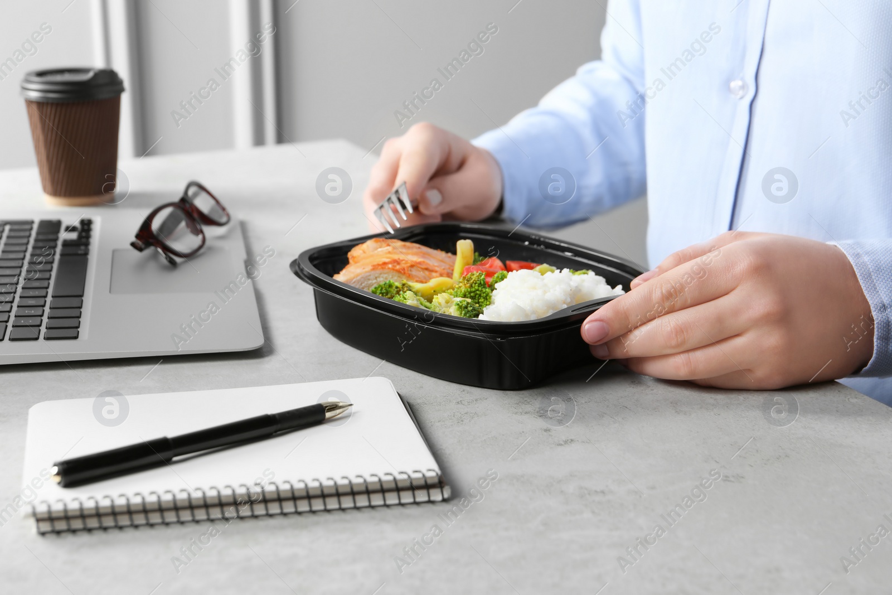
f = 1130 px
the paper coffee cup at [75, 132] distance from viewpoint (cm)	93.2
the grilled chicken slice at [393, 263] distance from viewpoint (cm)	67.6
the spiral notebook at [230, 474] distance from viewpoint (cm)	52.2
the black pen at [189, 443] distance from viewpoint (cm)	52.9
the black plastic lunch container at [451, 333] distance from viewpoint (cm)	60.4
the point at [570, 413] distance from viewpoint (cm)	60.2
